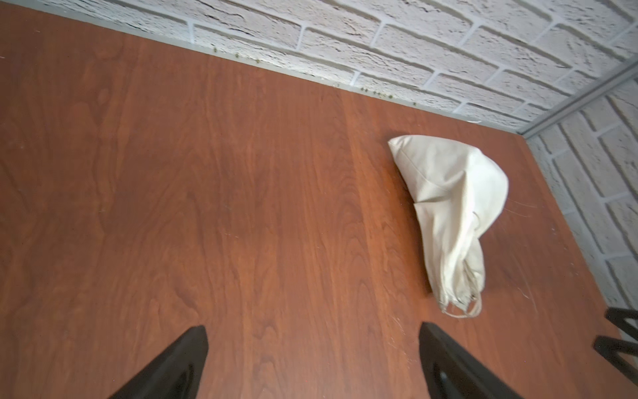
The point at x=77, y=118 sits eleven inches from the camera.
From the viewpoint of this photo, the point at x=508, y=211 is nineteen inches away.
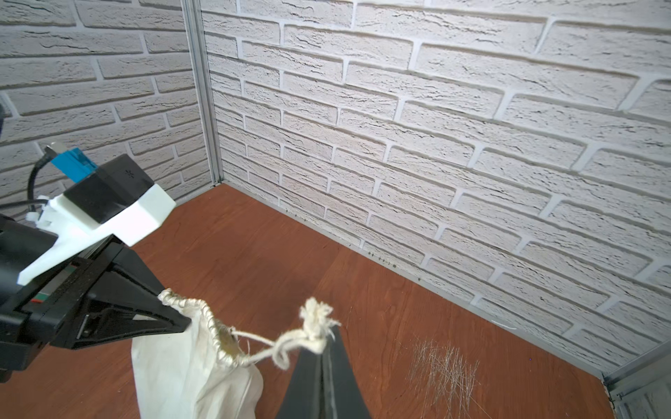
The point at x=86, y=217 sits six inches from the camera.
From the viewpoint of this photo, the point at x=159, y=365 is nine inches away.
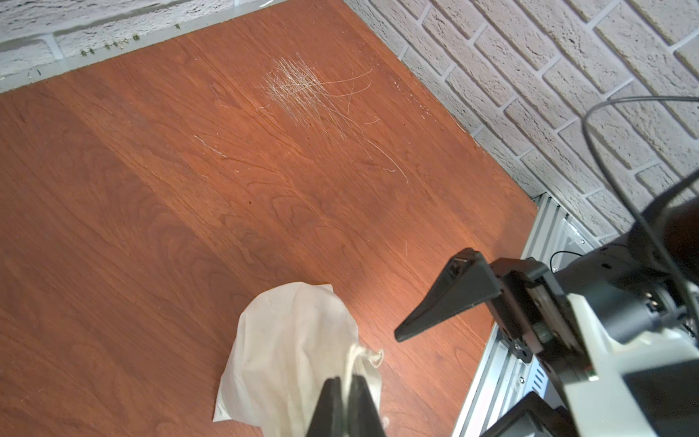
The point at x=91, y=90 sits fifteen inches from the camera.
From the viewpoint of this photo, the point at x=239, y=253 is fourteen inches away.
